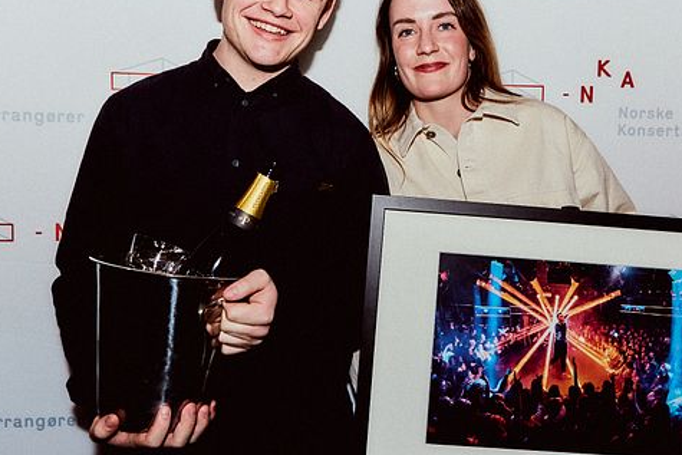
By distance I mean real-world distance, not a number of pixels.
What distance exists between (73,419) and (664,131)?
151 cm

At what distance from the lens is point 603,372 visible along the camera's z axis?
1545 mm

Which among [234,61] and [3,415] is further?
[3,415]

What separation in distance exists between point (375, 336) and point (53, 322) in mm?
827

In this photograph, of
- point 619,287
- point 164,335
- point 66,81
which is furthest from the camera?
point 66,81

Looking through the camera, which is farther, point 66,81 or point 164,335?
point 66,81

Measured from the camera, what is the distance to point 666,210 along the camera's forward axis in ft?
6.74

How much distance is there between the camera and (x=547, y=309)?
155 centimetres

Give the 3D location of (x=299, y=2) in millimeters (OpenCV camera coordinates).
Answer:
(-76, -411, 1593)

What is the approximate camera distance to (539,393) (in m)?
1.55

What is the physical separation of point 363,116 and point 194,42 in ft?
1.34

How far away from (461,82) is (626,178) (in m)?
0.57

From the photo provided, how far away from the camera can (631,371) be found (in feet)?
5.08

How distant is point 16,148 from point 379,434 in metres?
1.02

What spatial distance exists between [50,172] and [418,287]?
2.97 ft

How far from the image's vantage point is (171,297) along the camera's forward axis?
4.00ft

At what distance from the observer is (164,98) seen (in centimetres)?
161

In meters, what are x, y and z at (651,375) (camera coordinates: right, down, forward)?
(0.55, 0.26, 1.55)

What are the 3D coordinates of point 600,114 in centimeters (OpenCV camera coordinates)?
(61, -26, 201)

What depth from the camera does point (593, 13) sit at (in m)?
1.98

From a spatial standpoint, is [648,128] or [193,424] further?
[648,128]

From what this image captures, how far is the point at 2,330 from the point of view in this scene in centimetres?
200

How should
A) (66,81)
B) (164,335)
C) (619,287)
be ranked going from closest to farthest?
(164,335), (619,287), (66,81)
